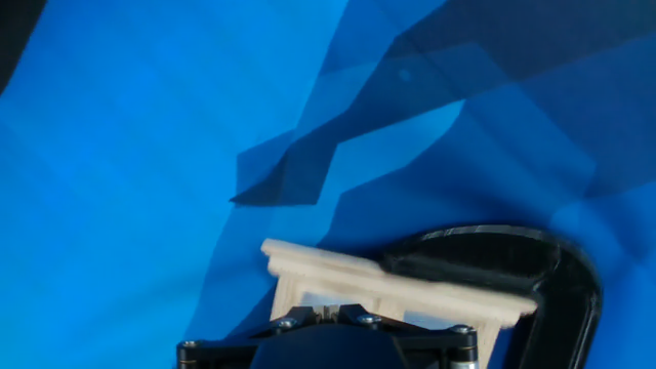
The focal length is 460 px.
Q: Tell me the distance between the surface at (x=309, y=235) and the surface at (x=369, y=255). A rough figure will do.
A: approximately 4 cm
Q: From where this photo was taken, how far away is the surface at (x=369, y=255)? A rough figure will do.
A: approximately 29 cm
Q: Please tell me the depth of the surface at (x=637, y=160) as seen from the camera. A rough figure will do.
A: approximately 27 cm
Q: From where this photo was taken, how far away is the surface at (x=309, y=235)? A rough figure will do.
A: approximately 29 cm
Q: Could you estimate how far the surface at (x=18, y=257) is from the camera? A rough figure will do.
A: approximately 30 cm
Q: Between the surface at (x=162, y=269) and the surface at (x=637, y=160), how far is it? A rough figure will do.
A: approximately 30 cm
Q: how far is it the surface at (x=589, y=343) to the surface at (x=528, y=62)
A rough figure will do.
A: approximately 18 cm
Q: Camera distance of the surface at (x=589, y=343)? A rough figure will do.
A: approximately 29 cm
